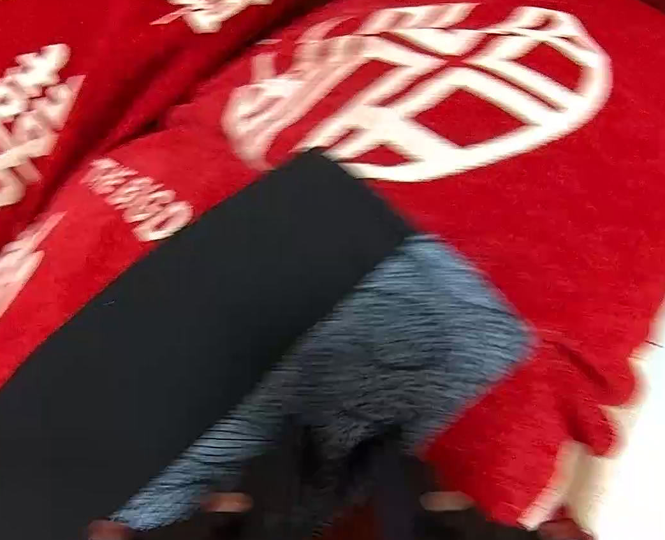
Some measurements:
Q1. What's the z-distance of the red cushion @ x=567, y=252 from the camera? Round it.
A1. Estimated at 7 in.

Q2. I'm trying to tell which is farther from the camera, the blue-grey fabric @ x=382, y=341 or point x=267, y=16.
A2. It's point x=267, y=16.

Q3. Going by depth from the camera, is point x=119, y=255 the nearer one relative to point x=409, y=236?
A3. no

Q4. How far off is the dark strip @ x=152, y=379 from whoever took this picture? Round it.
A4. That's 6 in.

Q5. what depth is point x=384, y=335 at
Round it.
A5. Close to 6 in.

Q6. how far point x=119, y=255 from the red cushion @ x=567, y=252
Round it.
A6. It's about 11 in.

